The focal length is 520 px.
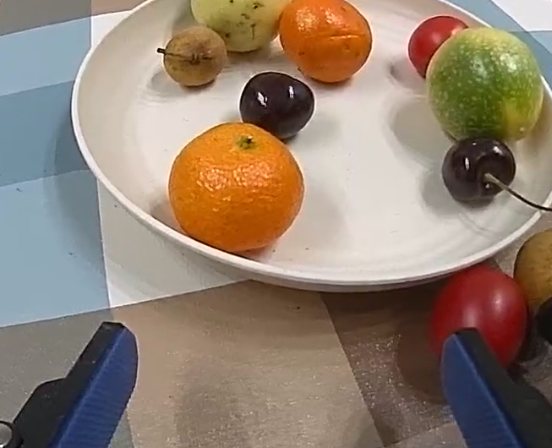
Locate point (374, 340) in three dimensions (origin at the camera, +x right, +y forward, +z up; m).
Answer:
(0.034, 0.176, -0.041)

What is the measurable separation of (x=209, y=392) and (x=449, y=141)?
15.9cm

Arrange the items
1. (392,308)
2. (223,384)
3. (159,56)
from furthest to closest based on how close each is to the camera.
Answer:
(159,56), (392,308), (223,384)

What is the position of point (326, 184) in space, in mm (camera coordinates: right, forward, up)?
(21, 212, 16)

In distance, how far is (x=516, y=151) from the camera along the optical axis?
0.225 m

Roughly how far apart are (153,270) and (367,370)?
0.280ft

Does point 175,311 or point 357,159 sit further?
point 357,159

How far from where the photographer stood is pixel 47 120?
245mm

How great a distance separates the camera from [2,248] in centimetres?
19.2

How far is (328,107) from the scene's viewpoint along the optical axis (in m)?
0.246

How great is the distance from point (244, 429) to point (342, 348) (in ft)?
0.144

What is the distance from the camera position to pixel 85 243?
0.645 ft

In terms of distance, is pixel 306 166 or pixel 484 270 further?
pixel 306 166

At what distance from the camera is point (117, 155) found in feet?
0.682

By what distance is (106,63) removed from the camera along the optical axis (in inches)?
9.26

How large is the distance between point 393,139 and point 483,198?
5.2 centimetres

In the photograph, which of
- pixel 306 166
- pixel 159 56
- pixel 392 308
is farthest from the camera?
pixel 159 56

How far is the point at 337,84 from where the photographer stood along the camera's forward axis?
0.852 feet

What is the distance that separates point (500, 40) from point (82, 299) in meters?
0.202

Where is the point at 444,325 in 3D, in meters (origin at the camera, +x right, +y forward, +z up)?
(0.054, 0.159, -0.033)

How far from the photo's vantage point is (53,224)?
202 millimetres

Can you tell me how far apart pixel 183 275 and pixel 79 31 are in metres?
0.205

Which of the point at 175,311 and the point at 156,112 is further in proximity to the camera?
the point at 156,112
